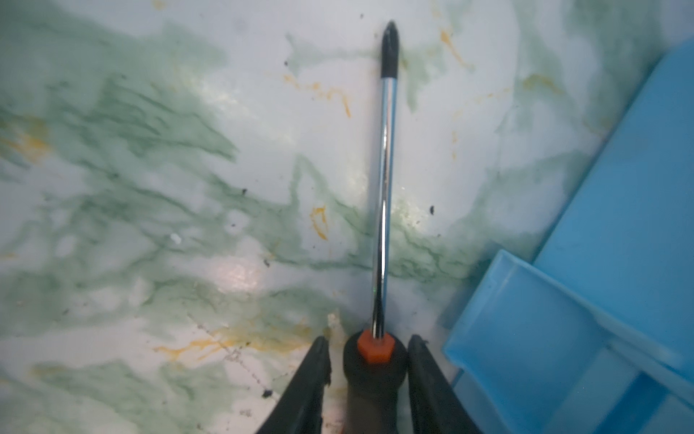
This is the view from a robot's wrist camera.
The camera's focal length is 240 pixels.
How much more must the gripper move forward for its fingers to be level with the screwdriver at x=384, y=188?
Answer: 0.018m or so.
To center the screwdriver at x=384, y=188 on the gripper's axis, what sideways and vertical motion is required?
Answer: Move 0.008m right and 0.056m up.
